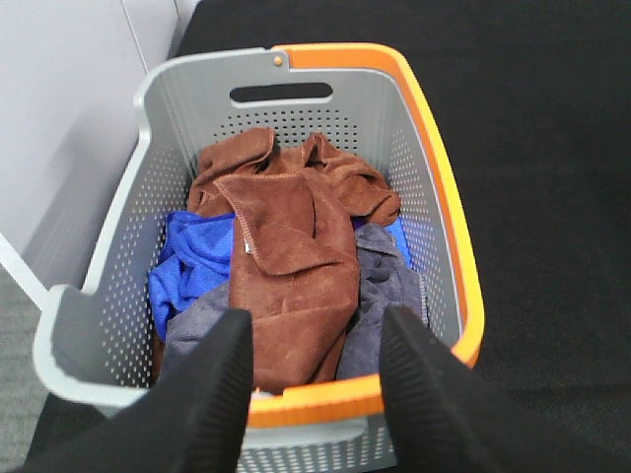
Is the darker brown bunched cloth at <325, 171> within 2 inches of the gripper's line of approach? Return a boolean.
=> false
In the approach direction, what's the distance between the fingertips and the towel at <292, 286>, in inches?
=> Approximately 10.7 inches.
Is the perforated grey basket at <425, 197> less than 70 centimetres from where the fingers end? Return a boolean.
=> true
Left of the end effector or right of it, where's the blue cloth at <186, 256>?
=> Left, I think.
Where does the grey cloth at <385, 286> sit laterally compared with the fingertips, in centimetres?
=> Should be 6.9 centimetres to the right.
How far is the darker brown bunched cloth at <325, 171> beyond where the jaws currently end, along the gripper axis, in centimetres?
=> Approximately 42.8 centimetres.
